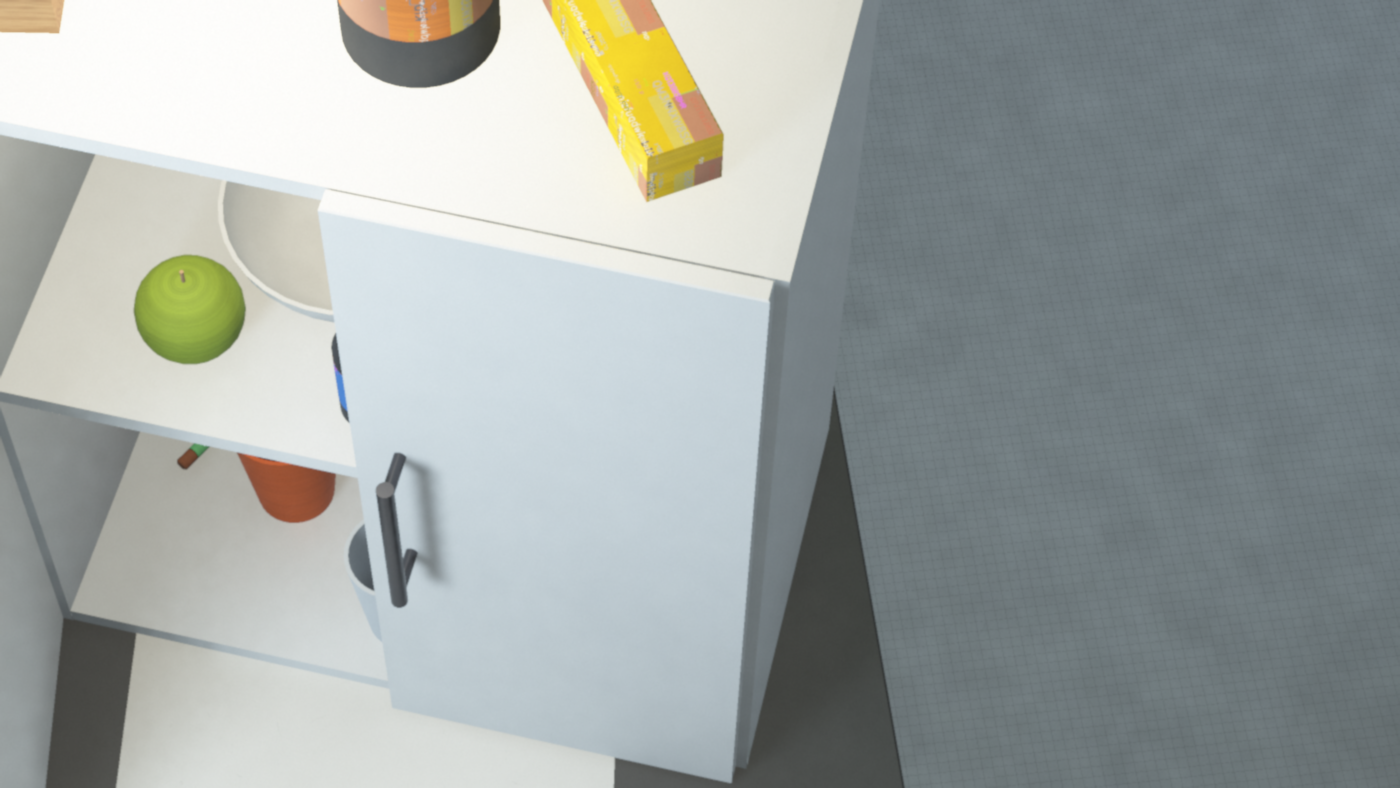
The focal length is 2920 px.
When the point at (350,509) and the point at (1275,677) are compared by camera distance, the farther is the point at (1275,677).
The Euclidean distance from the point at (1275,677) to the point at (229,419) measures 162 cm.
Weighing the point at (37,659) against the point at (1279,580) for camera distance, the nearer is the point at (37,659).
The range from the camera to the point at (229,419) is 181 cm.
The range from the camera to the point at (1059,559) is 319 cm.
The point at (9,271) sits 180 cm from the camera.
